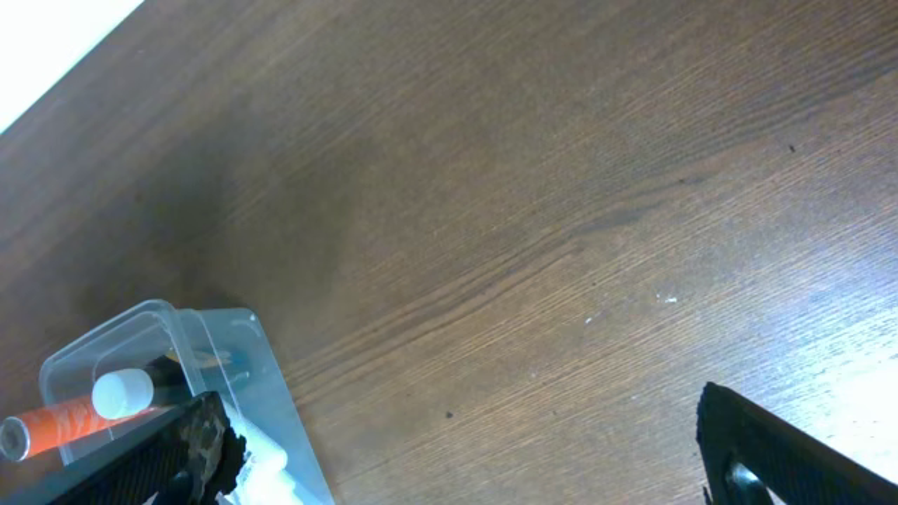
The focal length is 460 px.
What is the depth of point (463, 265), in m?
0.349
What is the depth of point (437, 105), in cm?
35.8
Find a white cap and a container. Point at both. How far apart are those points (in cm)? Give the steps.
White cap: pixel (122, 387), depth ≈ 29.1 cm
Container: pixel (213, 338), depth ≈ 33.3 cm
Gap in the image plane ≈ 4.5 cm
Depth gap = 33.3 − 29.1 = 4.2 cm
Straight-line distance = √(gap in the image plane² + depth gap²) = √(4.5² + 4.2²) = 6.2 cm
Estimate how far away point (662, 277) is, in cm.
31.2
